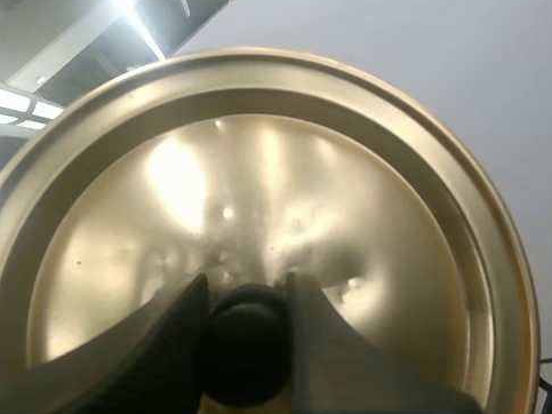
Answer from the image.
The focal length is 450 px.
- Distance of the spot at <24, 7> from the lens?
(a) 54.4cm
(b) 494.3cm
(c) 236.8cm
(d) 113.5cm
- c
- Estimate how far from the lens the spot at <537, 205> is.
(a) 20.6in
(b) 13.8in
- a
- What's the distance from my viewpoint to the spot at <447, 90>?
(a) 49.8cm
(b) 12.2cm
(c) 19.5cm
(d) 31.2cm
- a
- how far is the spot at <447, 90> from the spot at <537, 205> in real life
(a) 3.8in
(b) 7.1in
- b
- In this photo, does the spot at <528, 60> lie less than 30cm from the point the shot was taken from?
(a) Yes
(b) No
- b
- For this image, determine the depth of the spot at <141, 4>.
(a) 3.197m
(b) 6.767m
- a
